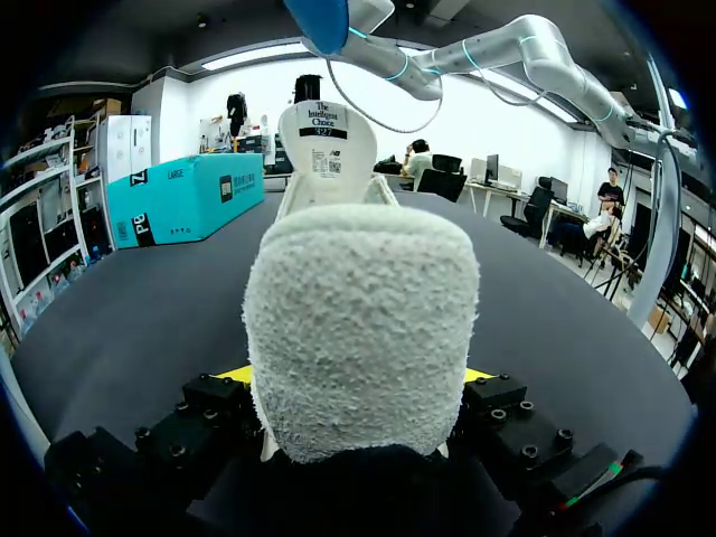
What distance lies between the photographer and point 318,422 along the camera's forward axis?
5.2cm

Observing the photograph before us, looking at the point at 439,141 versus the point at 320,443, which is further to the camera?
the point at 439,141

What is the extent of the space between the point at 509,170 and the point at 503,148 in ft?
1.257

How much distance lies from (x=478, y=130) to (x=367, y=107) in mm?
1673

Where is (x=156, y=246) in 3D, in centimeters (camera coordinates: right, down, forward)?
(-39.6, -5.5, 34.2)

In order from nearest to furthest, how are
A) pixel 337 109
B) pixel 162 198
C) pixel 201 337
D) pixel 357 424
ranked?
pixel 357 424
pixel 337 109
pixel 201 337
pixel 162 198

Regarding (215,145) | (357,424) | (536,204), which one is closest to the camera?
(357,424)

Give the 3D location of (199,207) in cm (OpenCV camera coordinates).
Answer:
(-27.5, -11.7, 33.8)

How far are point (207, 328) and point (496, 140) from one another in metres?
4.044

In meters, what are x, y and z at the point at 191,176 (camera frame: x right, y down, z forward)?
(-0.277, -0.166, 0.303)

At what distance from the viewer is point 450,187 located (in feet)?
6.442

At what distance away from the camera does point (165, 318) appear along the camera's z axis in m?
0.173

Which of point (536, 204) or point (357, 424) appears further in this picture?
point (536, 204)

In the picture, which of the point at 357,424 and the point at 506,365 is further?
the point at 506,365

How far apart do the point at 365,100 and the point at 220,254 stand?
3.136 meters

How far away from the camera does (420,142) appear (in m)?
2.246

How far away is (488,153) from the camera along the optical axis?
285.4 centimetres

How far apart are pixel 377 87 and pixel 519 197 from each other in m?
2.447

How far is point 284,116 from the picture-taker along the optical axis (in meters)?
0.127

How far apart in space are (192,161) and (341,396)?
1.395 ft

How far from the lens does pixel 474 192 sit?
294.7 centimetres

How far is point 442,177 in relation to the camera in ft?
6.292

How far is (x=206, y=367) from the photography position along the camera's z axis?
5.32 inches
